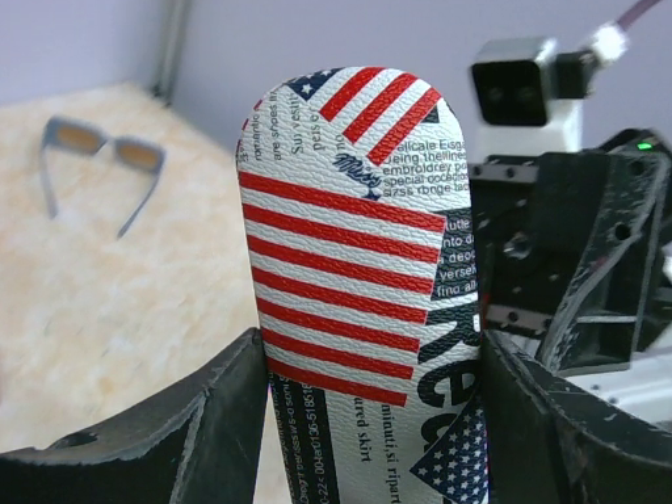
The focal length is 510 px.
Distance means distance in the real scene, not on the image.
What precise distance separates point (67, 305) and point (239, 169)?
0.488 meters

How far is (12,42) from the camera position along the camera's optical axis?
708mm

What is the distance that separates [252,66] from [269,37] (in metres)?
0.059

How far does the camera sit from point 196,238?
686mm

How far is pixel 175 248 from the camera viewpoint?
0.657m

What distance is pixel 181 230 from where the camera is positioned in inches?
27.01

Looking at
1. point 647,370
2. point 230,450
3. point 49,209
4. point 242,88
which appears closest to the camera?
point 230,450

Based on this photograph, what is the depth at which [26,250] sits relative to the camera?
57.6cm

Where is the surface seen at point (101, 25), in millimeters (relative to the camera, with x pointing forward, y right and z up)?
(804, -348, 337)

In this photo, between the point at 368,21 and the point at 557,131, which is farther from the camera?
the point at 368,21

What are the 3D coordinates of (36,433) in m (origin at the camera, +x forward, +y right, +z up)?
(0.439, -0.251, -0.153)

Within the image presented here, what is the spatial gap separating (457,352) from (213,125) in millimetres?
902

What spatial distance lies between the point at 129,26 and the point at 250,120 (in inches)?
33.07

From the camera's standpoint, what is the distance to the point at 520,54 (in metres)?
0.260

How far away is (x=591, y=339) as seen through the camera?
22.0 cm

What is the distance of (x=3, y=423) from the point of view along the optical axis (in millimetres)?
437

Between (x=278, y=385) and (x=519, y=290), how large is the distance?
17.9 cm

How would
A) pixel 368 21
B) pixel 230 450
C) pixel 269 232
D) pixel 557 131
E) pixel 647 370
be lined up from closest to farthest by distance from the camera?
pixel 230 450, pixel 269 232, pixel 557 131, pixel 647 370, pixel 368 21

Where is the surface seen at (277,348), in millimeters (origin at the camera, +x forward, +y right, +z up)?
(135, -15, -25)

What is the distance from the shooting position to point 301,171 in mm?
124

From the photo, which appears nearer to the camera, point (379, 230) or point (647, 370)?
point (379, 230)

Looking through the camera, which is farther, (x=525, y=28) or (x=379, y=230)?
(x=525, y=28)

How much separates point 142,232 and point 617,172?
22.31 inches
